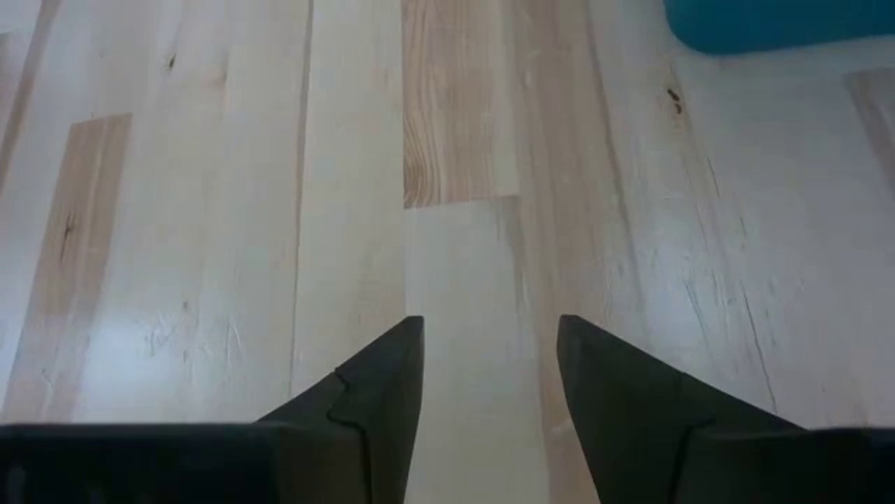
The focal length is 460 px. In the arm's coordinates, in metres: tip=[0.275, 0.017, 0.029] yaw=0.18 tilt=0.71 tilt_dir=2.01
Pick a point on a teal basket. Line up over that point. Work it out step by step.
Teal basket: at (725, 27)
Where the gripper would land: (511, 354)
Offset right in the image ≈ 0.077 m
Offset up in the image ≈ 0.104 m
Image right, in the arm's axes = (cos(yaw), sin(yaw)) = (cos(0.18), sin(0.18)) = (0.984, 0.179)
Image up, in the arm's axes = (-sin(yaw), cos(yaw)) = (-0.179, 0.984)
Move = offset right × image right + offset up × image up = 0.077 × (0.984, 0.179) + 0.104 × (-0.179, 0.984) = (0.057, 0.116) m
Target = tip + move = (0.275, 0.017) + (0.057, 0.116) = (0.332, 0.133) m
Distance to move = √(0.057² + 0.116²) = 0.129 m
Lined up already (within 0.02 m)? 0.129 ≥ 0.02, so no
